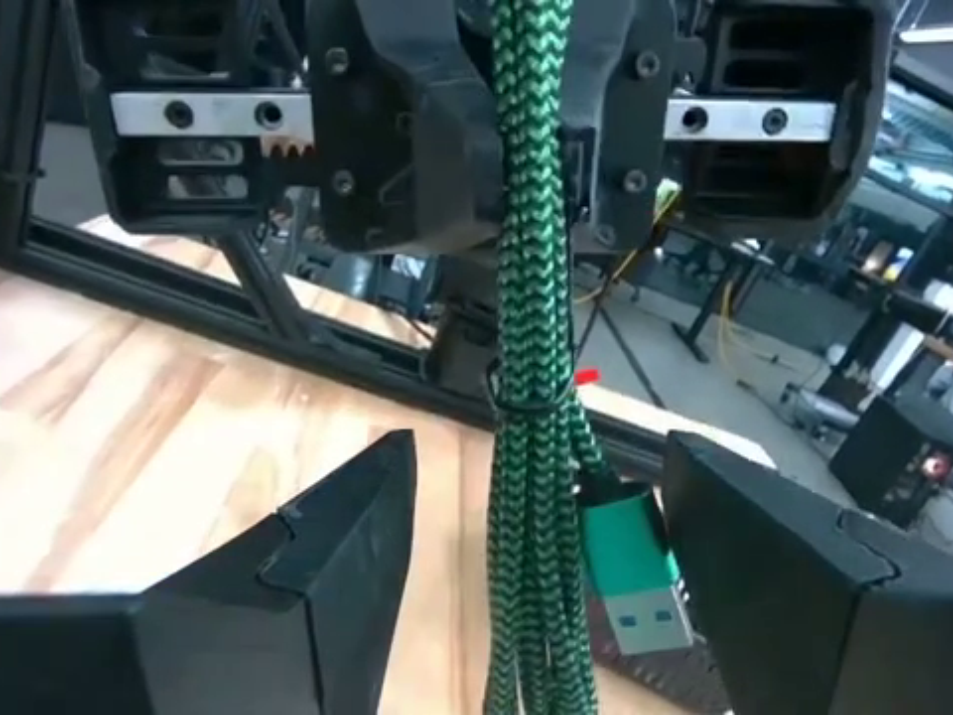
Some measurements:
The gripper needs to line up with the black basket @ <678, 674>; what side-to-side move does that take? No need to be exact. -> Right by 87 mm.
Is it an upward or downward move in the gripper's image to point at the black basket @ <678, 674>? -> Down.
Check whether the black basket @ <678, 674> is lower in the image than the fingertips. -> Yes.
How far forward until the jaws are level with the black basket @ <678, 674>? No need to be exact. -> 162 mm.
